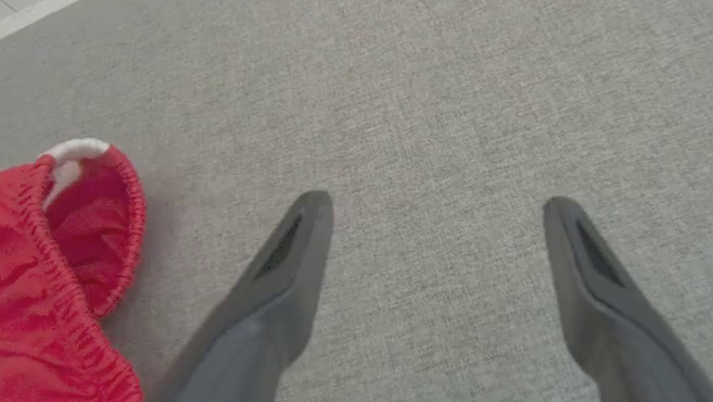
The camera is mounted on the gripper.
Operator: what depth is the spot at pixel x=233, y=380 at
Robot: It's roughly 7.2 cm from the lens.
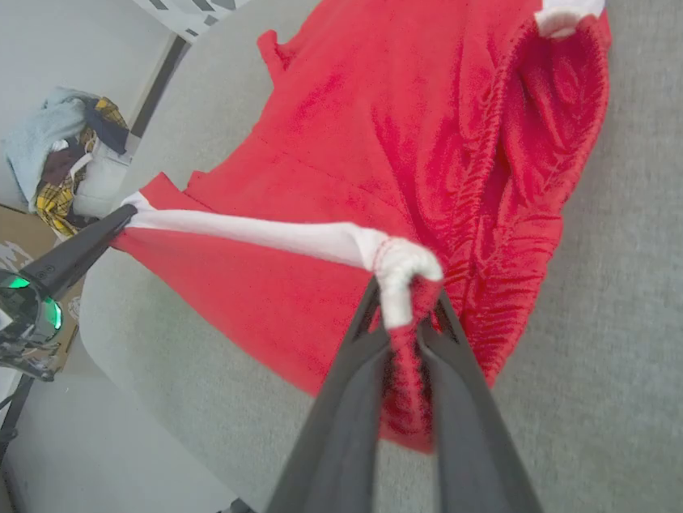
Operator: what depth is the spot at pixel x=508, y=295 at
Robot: It's roughly 14.3 cm from the lens.
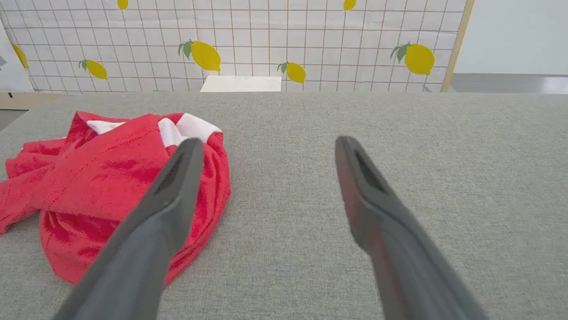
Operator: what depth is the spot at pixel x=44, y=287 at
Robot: It's roughly 23.6 cm from the lens.
